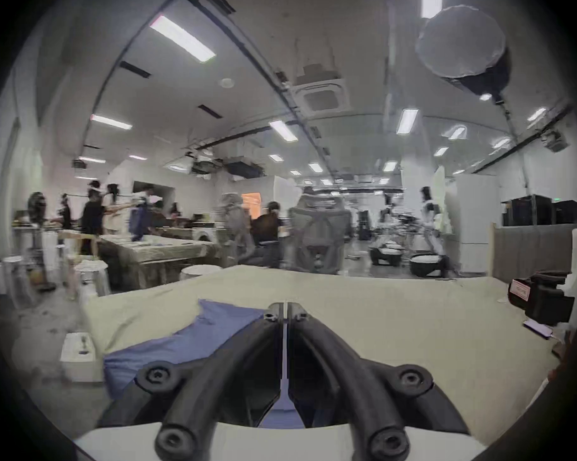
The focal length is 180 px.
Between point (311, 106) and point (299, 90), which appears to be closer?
point (299, 90)

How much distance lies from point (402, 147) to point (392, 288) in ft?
19.57

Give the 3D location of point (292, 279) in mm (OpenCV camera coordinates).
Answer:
(23, 301, 1077)

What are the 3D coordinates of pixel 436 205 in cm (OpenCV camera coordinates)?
(241.9, -40.1, 228.3)

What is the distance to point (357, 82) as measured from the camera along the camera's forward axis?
136.12 inches

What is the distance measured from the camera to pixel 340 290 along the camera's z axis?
0.86 m

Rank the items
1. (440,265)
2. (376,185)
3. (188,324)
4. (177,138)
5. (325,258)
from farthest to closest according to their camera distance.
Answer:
(376,185) → (177,138) → (440,265) → (325,258) → (188,324)

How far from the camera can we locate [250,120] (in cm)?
519.4

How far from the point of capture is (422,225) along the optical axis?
243.8 centimetres

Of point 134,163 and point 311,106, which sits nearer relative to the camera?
point 311,106

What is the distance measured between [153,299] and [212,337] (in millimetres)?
402

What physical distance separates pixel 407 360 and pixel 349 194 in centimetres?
753.6

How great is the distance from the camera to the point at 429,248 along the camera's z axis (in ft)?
8.90

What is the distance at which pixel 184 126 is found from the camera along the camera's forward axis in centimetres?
502.8

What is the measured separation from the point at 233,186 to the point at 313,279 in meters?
7.21

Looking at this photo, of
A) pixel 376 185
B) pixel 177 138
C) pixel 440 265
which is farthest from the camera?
pixel 376 185

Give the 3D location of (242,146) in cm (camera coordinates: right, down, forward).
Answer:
(-193.9, -357.8, 694.8)

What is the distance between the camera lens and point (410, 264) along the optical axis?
263.5cm

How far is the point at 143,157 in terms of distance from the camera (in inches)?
185.44

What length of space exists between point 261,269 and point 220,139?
18.726 ft

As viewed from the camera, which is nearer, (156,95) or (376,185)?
(156,95)

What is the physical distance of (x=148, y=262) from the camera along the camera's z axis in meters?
1.34

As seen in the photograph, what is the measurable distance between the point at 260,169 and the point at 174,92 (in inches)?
181.30
